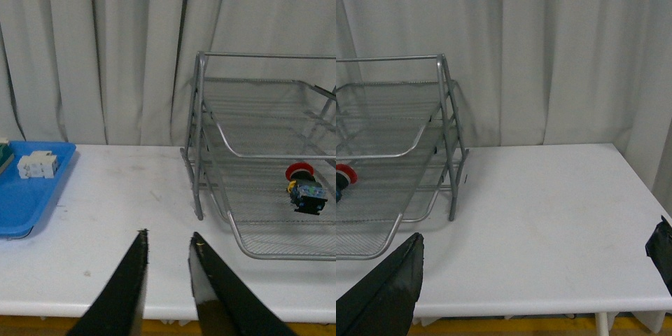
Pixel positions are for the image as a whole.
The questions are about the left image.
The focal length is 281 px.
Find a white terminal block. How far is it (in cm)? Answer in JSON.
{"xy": [37, 164], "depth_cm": 59.2}
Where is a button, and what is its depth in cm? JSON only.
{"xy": [306, 189], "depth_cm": 36.4}
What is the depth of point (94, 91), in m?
0.66
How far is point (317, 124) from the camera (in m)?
0.58
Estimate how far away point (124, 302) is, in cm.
6.6
